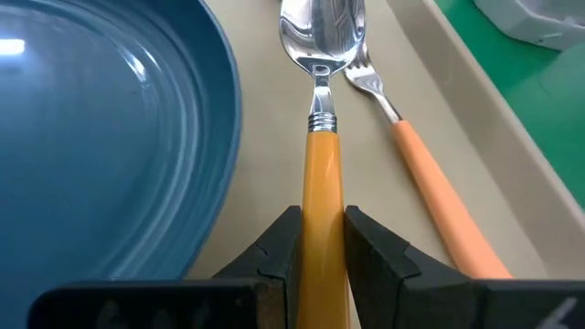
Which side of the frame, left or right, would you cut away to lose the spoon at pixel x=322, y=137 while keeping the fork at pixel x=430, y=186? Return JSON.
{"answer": "left"}
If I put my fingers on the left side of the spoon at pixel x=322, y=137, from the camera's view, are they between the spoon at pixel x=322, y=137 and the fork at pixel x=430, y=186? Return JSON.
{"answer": "no"}
